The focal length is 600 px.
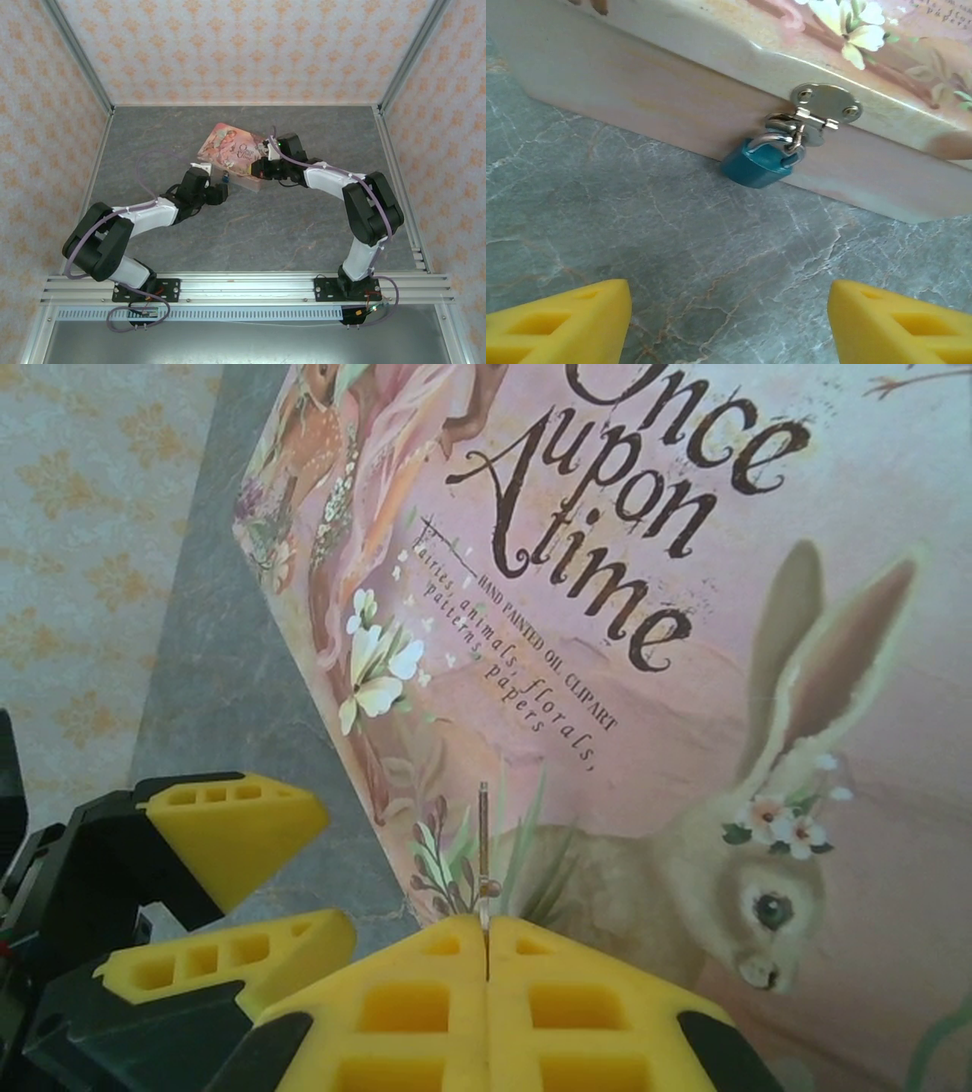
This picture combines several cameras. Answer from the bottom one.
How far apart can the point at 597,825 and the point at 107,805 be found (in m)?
0.201

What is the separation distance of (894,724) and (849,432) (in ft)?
0.124

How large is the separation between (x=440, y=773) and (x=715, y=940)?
2.41 inches

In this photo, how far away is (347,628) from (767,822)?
11.3 centimetres

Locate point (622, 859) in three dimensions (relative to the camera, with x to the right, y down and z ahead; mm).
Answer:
(19, 20, 88)

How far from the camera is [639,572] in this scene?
0.304 ft

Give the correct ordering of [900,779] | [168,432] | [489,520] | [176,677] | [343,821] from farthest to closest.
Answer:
[168,432]
[176,677]
[343,821]
[489,520]
[900,779]

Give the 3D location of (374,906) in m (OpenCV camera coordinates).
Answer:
(-0.054, 0.084, 0.272)

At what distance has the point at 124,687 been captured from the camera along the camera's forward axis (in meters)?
0.594

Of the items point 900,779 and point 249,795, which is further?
point 249,795

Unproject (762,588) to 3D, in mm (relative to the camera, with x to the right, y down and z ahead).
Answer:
(36, -18, 79)

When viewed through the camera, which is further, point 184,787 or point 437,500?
point 184,787

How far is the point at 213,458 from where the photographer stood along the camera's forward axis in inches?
20.36

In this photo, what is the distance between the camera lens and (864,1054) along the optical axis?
66 mm

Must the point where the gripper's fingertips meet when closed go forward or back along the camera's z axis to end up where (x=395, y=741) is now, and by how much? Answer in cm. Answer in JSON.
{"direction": "forward", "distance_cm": 4.0}

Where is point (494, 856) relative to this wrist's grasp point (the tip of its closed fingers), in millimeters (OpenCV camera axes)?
(0, -11, 14)

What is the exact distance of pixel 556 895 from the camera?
9.7cm

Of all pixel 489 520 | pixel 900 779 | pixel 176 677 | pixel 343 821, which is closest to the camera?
pixel 900 779

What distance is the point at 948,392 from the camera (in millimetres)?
68

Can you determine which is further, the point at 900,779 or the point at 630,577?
the point at 630,577

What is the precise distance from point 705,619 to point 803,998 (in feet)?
0.165

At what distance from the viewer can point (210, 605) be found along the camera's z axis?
47.4 cm

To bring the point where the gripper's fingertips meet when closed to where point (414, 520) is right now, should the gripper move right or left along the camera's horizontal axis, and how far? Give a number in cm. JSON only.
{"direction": "left", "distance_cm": 1.9}

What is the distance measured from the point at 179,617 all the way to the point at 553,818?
527 millimetres

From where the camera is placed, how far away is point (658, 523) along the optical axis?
0.299 ft

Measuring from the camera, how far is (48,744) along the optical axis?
1.855ft

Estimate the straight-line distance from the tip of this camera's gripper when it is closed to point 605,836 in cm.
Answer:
2.5
